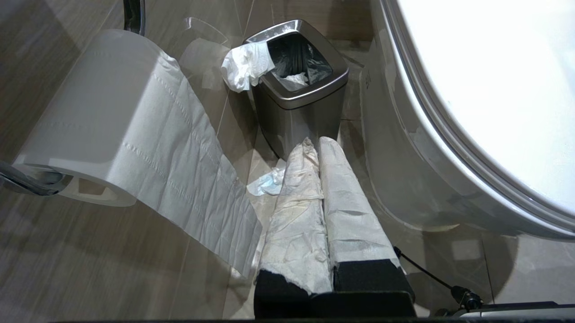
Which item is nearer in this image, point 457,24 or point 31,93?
point 31,93

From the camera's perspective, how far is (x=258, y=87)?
62.5 cm

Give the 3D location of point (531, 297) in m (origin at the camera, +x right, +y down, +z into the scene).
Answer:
(0.529, 0.290, 0.634)

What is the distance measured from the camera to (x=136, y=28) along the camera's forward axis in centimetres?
18.9

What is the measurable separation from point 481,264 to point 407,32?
1.844 feet

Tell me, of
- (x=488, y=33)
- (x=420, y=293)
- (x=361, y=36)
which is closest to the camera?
(x=488, y=33)

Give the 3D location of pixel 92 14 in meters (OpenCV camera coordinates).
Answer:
(-0.160, -0.122, 0.236)

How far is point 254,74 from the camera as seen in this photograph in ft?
1.932

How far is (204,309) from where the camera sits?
56.2 centimetres

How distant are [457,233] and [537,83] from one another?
1.475ft

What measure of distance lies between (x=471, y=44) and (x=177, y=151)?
0.399m

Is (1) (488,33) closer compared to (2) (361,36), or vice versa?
(1) (488,33)

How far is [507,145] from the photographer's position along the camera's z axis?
329mm

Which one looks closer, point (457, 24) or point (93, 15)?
point (93, 15)

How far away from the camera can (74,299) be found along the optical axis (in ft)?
0.805

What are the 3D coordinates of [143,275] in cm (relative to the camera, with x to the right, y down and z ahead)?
(-17.3, 13.2, 34.7)

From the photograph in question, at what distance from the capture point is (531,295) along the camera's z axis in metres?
0.633

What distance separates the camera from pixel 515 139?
332 mm

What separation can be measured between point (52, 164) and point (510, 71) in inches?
18.52

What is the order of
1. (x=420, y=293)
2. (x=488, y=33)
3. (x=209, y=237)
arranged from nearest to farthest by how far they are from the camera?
(x=209, y=237) → (x=488, y=33) → (x=420, y=293)

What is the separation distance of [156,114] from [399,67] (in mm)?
369

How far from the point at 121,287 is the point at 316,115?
470 millimetres

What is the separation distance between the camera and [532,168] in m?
0.323
